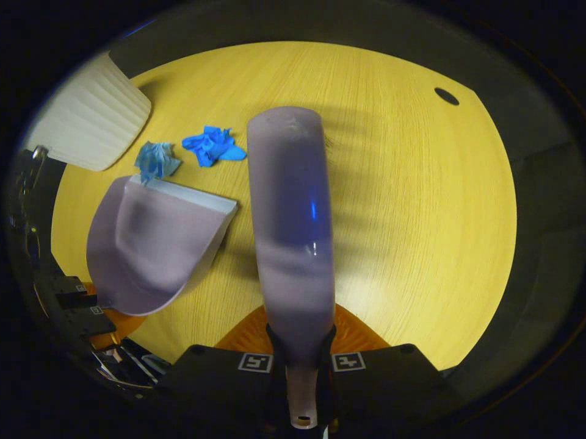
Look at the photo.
[INFO] the broom located at (291, 231) distance from viewpoint: 8.4 centimetres
[INFO] sensor-to-point at (426, 275) distance: 18.3 centimetres
[INFO] distance from camera to the point at (282, 219): 8.4 centimetres
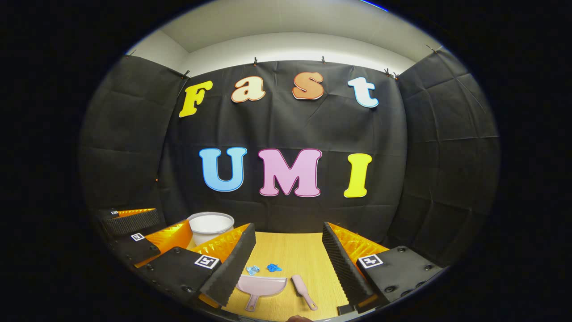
[INFO] the point at (334, 187) distance from viewpoint: 69.0 centimetres
[INFO] sensor-to-point at (227, 79) distance: 57.4 centimetres
[INFO] distance from camera to the point at (204, 142): 67.1 centimetres
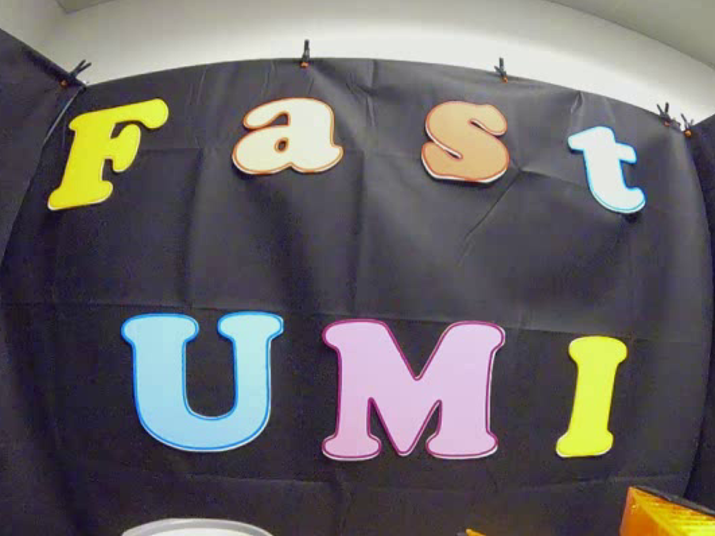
[INFO] the point at (150, 144) distance from viewpoint: 85.1 centimetres
[INFO] sensor-to-point at (146, 337) distance: 78.7 centimetres
[INFO] distance from camera to the point at (228, 159): 85.1 centimetres
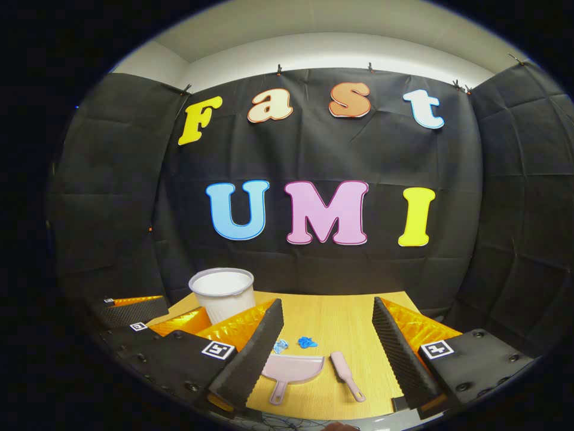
[INFO] the point at (326, 187) distance from viewpoint: 65.5 centimetres
[INFO] sensor-to-point at (388, 187) distance: 59.5 centimetres
[INFO] distance from camera to the point at (402, 177): 57.2 centimetres
